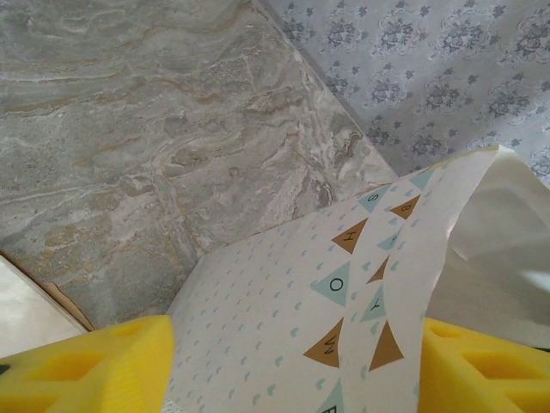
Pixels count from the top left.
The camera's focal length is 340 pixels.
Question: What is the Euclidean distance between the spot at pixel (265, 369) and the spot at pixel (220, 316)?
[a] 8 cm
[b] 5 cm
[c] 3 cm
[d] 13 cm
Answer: [a] 8 cm

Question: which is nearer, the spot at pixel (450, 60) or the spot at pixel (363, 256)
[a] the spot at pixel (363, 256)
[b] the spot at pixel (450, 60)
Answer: [a] the spot at pixel (363, 256)

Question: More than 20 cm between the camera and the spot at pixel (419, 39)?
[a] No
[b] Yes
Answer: [b] Yes

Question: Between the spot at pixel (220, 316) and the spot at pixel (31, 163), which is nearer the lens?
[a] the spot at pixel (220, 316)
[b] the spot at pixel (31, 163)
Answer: [a] the spot at pixel (220, 316)

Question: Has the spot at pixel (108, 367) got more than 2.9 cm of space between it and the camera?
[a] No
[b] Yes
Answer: [b] Yes

